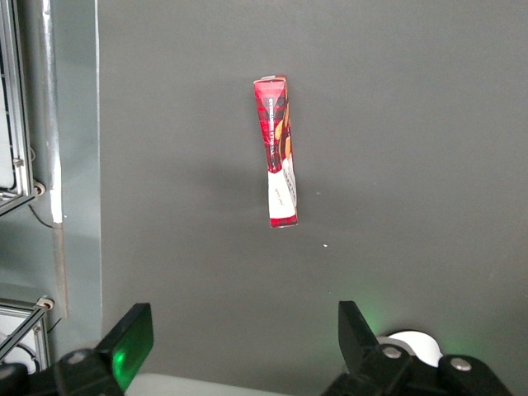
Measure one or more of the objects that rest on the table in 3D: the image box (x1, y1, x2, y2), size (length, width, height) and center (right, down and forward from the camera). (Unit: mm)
- red snack packet: [254, 75, 298, 228], [212, 45, 113], [21, -74, 491] mm

